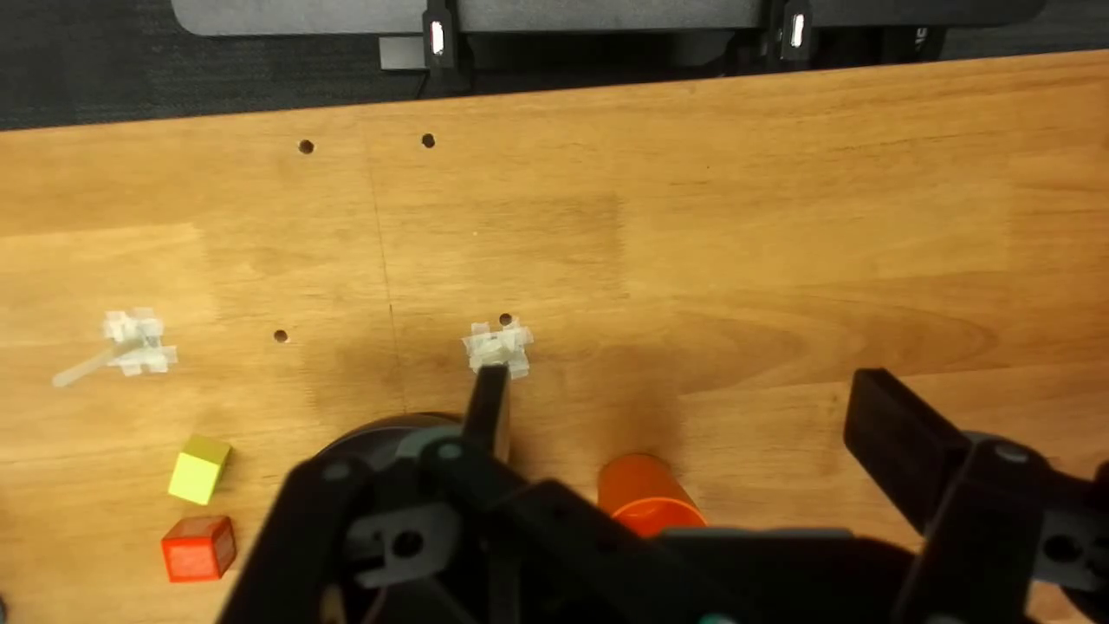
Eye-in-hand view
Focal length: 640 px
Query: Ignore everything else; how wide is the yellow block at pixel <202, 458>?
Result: 3 cm.
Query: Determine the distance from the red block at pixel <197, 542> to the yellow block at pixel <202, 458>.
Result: 7 cm.
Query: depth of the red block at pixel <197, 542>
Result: 46 cm.
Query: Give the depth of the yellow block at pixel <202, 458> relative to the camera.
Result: 44 cm.
